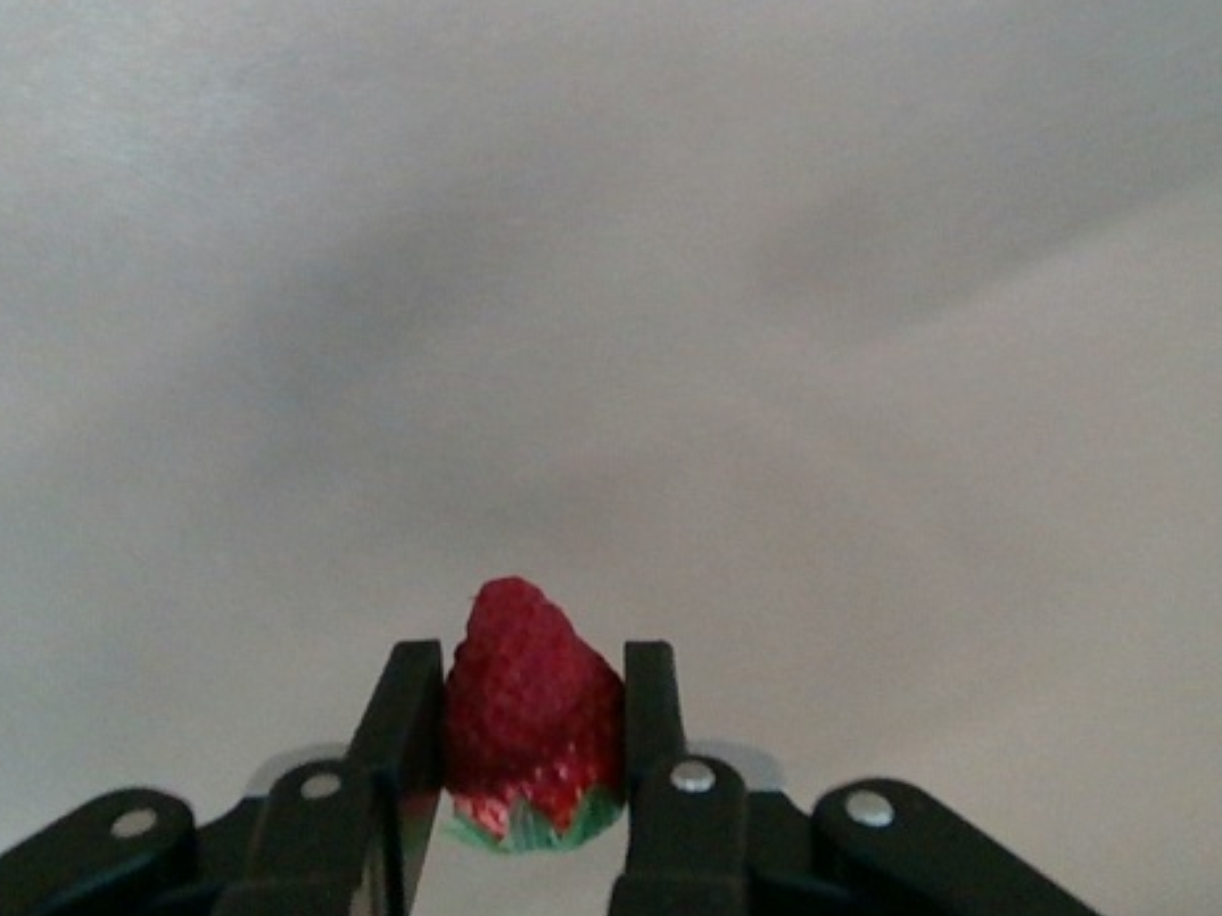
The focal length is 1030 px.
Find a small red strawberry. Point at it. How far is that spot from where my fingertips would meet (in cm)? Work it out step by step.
Where the fingertips would meet: at (533, 690), depth ≈ 16.4 cm
Small red strawberry: at (531, 735), depth ≈ 14.1 cm
Ahead = object depth - fingertip depth = 14.1 - 16.4 = -2.3 cm
Right of the fingertips ≈ 0.1 cm
Down from the fingertips ≈ -0.2 cm
Total distance = √(ahead² + right² + down²) = √((-2.3)² + 0.1² + (-0.2)²) = 2.3 cm
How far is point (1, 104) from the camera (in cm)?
24.3
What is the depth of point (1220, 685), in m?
0.289
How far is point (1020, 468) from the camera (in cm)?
26.5
